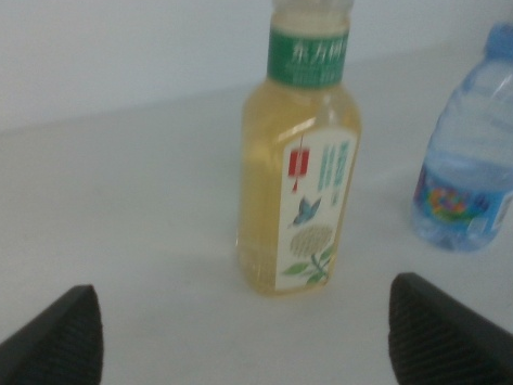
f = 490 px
If we only count the gripper's forward direction, how far is the green-and-white label at pixel x=306, y=58 from the fingertips?
[A] 14.1 cm [B] 38.7 cm [C] 23.3 cm [D] 64.2 cm
A
Determine the vertical component, in the gripper camera image, of the green-and-white label at pixel x=306, y=58's offset from the gripper's pointing line.
[A] down 4.7 cm [B] up 4.7 cm
B
so is the green-and-white label at pixel x=306, y=58 left of the tool tip or what
[A] Yes [B] No
B
